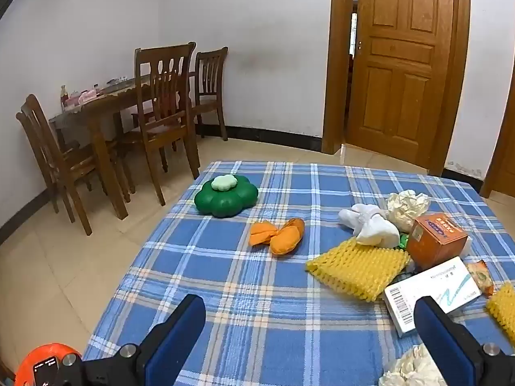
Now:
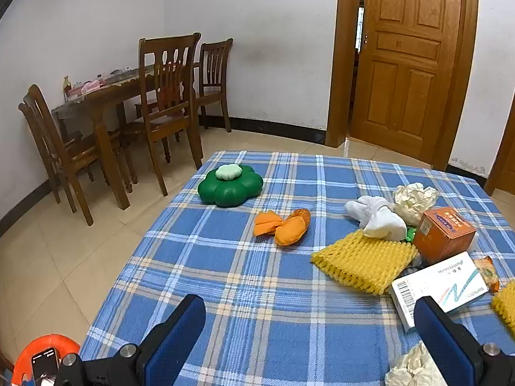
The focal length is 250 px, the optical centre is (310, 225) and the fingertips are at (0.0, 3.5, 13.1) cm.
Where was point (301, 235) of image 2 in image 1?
[295, 243]
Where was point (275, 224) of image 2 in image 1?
[270, 233]
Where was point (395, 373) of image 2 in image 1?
[389, 377]
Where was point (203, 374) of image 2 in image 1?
[202, 380]
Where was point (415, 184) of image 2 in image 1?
[408, 191]
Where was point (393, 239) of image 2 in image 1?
[386, 246]
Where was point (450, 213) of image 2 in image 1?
[442, 219]
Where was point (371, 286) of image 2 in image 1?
[364, 293]
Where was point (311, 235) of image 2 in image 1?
[306, 244]
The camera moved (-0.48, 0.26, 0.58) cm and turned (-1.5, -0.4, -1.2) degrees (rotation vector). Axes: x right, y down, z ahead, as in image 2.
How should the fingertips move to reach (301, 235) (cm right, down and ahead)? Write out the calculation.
In image 1: (295, 243)
Lens distortion: small
Corrected for the turn = (295, 243) rotated by (1.5, 0.4, 1.2) degrees = (296, 236)
Disparity in x = 296 − 301 = -5 px, too small to triangulate
Depth ≈ 27.2 cm
Right of the camera = (x − centre x) × depth ÷ focal length = (301 − 310) × 27.2 ÷ 250 = -1.0 cm
Down from the camera = (y − centre y) × depth ÷ focal length = (235 − 225) × 27.2 ÷ 250 = 1.1 cm
From the fingertips = (right, down, depth) − fingertips = (-1.0, 1.1, 27.2) − (0.0, 3.5, 13.1) = (-1.0, -2.4, 14.1) cm
If I closed now, would that point be between the fingertips? no
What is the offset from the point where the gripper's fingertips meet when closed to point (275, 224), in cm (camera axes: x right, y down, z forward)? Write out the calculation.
In image 1: (270, 233)
Lens distortion: small
Corrected for the turn = (270, 233) rotated by (1.5, 0.4, 1.2) degrees = (272, 226)
Disparity in x = 272 − 275 = -3 px, too small to triangulate
Depth ≈ 28.4 cm
Right of the camera = (x − centre x) × depth ÷ focal length = (275 − 310) × 28.4 ÷ 250 = -4.0 cm
Down from the camera = (y − centre y) × depth ÷ focal length = (224 − 225) × 28.4 ÷ 250 = -0.1 cm
From the fingertips = (right, down, depth) − fingertips = (-4.0, -0.1, 28.4) − (0.0, 3.5, 13.1) = (-4.0, -3.6, 15.3) cm
If I closed now, would that point be between the fingertips? no
